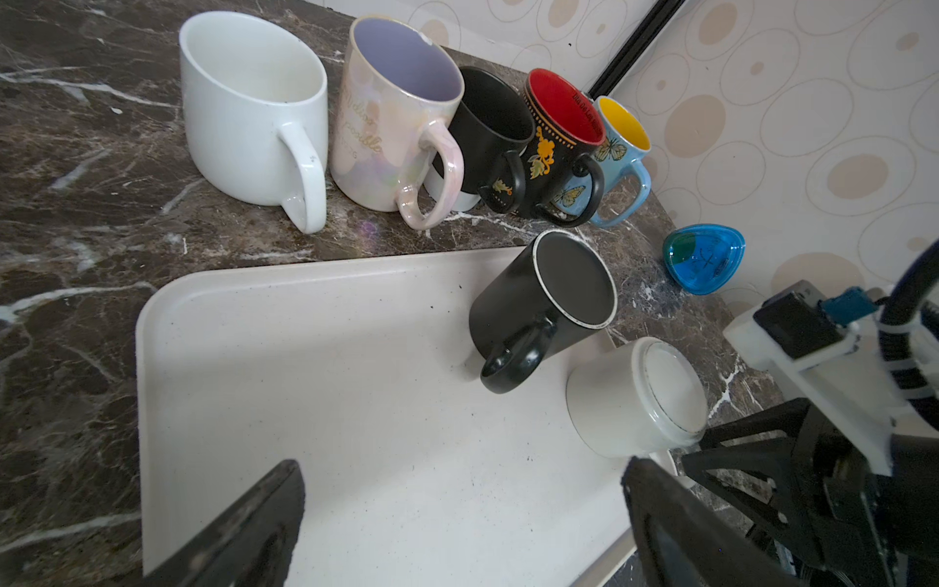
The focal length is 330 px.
Input: Would you say the plain white ceramic mug at 256,113 or the black mug at 546,304 is closer to the gripper's fingertips?
Output: The black mug.
Input: in this photo, which way does the black mug at 546,304 have to slide to end up at the tray at 318,363: right or left?
Output: Left.
Input: In the wrist camera image, which vertical direction is the tray at 318,363 from the plain white ceramic mug at 256,113? Reply with down or up.
Output: Down.
